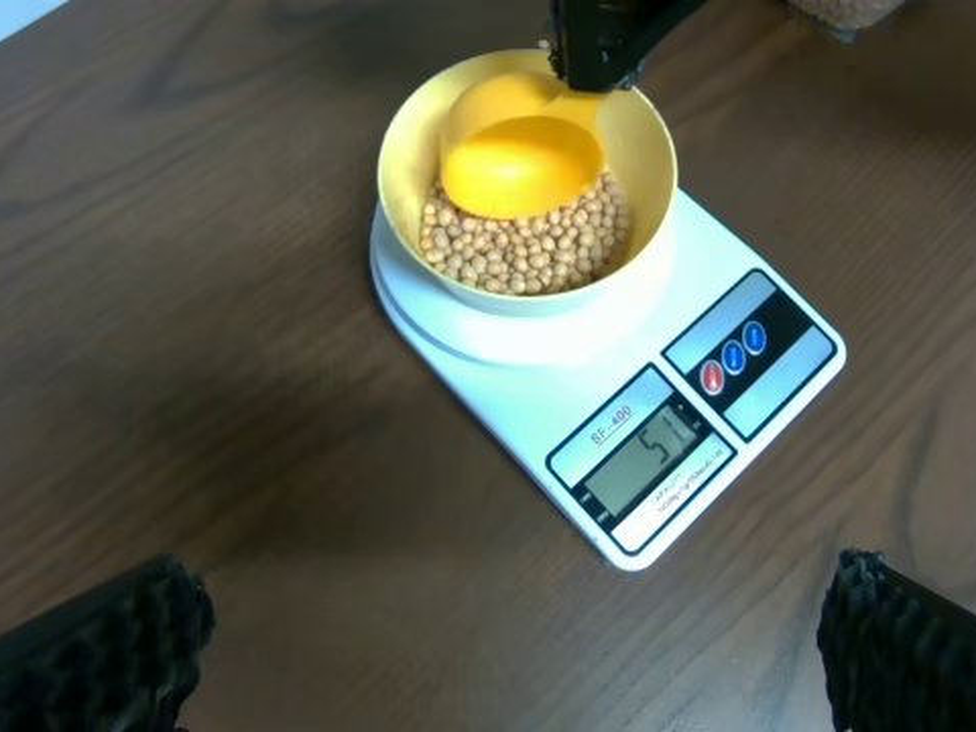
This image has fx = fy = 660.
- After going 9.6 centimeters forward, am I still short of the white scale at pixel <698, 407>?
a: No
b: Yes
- b
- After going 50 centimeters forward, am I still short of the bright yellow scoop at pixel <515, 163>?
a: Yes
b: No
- b
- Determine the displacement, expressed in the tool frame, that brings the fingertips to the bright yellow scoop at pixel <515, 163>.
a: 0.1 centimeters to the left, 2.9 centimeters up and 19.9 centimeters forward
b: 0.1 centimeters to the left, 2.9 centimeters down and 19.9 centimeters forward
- a
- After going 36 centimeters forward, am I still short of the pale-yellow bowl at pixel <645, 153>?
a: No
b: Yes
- a
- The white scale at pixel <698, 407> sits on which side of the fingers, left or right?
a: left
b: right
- b
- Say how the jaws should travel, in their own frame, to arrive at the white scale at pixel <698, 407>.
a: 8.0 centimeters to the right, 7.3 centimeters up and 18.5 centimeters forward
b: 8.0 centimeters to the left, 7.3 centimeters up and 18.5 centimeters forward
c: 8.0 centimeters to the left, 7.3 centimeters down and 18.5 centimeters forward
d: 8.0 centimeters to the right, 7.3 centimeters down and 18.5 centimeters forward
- d
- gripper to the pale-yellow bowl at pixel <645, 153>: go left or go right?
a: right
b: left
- a
